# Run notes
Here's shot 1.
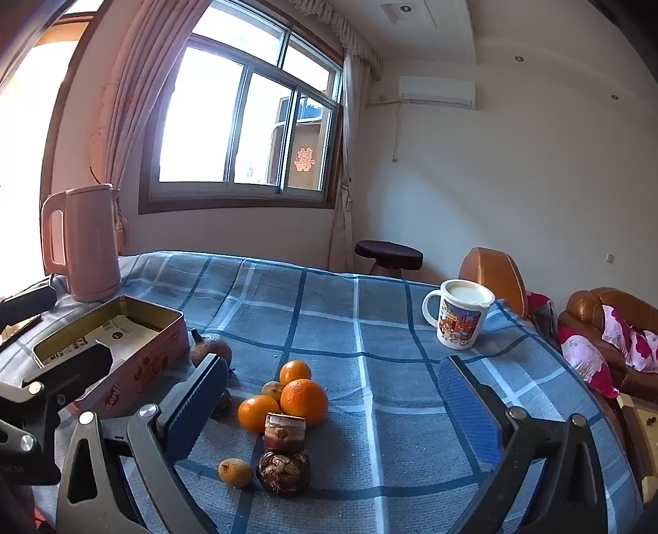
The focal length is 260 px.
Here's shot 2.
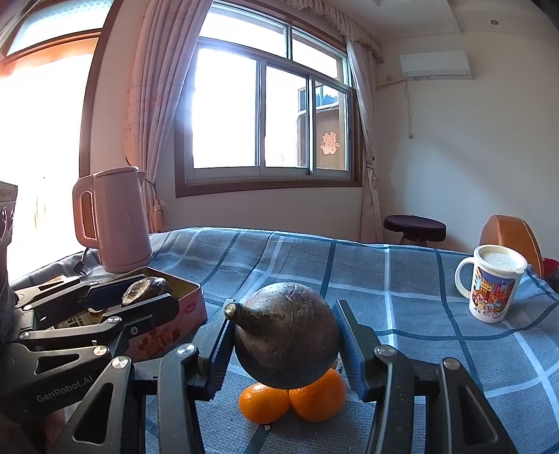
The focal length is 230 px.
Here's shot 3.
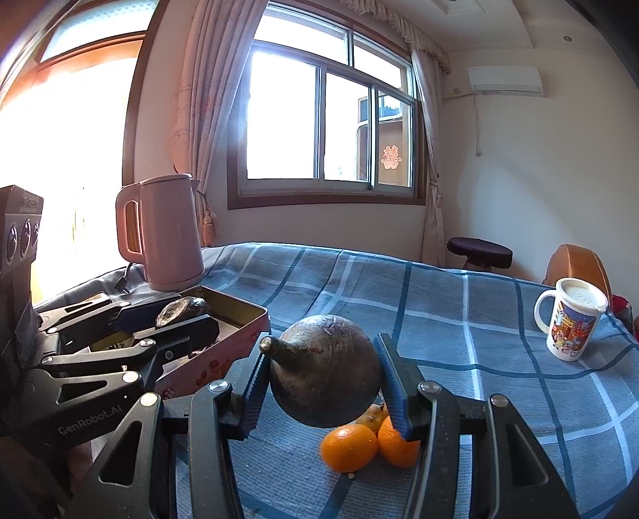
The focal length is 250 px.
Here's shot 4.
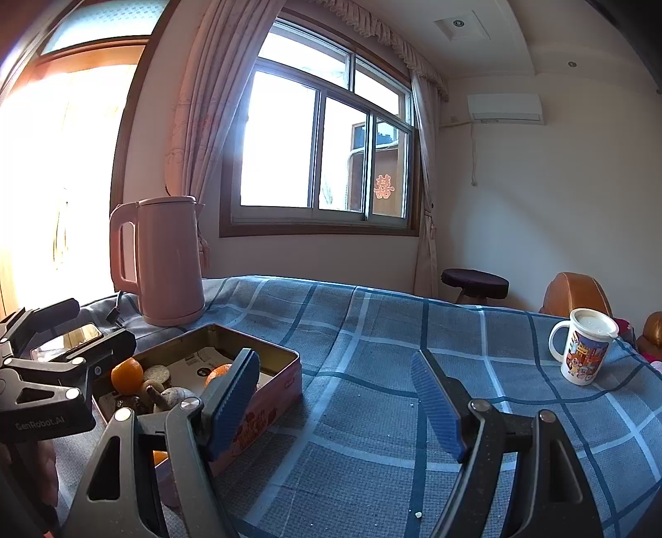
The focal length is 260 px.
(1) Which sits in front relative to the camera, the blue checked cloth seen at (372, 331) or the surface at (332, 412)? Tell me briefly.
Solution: The surface at (332, 412) is nearer.
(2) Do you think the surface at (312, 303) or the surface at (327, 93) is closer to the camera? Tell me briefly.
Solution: Looks like the surface at (312, 303).
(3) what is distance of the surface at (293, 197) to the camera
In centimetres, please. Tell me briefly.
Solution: Maybe 147.1cm.
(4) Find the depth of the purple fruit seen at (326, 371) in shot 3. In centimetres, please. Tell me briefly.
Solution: 8.1cm from the camera.
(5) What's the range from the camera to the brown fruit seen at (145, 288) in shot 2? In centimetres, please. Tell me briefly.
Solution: I'd estimate 13.1cm.
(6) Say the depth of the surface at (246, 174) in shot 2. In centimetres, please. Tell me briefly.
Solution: Close to 152.6cm.
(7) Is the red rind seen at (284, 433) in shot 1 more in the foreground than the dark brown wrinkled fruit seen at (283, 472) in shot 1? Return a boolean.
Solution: false
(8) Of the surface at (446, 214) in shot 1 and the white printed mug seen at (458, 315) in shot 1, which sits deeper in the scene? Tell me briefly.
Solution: The surface at (446, 214) in shot 1 is further away.
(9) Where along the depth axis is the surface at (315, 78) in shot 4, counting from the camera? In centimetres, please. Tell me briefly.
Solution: 124.6cm.
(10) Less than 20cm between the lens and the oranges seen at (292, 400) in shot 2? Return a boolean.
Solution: true
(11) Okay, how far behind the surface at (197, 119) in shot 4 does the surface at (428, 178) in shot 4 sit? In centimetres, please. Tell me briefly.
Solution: Roughly 132.1cm farther from the camera.
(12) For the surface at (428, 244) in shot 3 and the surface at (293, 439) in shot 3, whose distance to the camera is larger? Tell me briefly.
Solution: That would be the surface at (428, 244) in shot 3.
